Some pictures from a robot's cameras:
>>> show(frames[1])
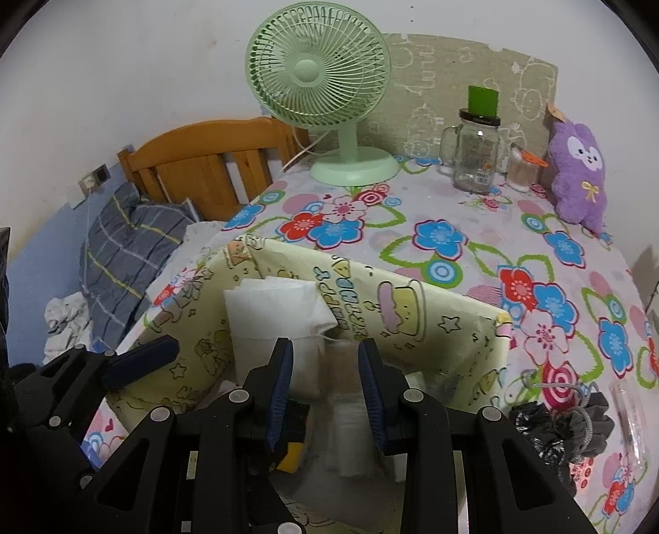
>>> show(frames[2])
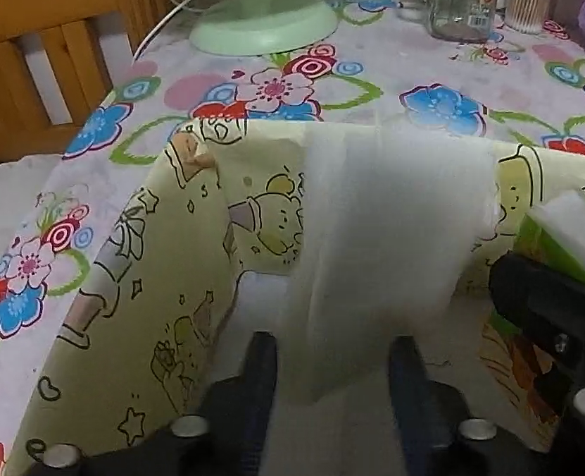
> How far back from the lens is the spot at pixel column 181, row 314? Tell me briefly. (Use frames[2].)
Maybe 16.3 centimeters.
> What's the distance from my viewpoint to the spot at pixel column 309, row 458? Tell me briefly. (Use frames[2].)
Its depth is about 16.6 centimeters.
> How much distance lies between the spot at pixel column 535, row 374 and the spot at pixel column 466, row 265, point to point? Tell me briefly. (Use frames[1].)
Looks like 15.2 centimeters.
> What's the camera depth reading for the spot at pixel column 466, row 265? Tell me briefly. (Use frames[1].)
Close to 28.2 centimeters.
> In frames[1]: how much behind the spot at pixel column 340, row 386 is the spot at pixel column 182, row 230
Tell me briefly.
60.6 centimeters more distance.
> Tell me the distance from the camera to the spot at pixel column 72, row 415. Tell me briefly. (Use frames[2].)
Estimated at 10.2 centimeters.
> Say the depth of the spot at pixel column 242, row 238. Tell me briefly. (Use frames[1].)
Approximately 19.4 centimeters.
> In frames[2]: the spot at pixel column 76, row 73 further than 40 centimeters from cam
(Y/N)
Y
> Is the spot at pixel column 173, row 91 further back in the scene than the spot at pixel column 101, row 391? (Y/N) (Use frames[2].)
Y
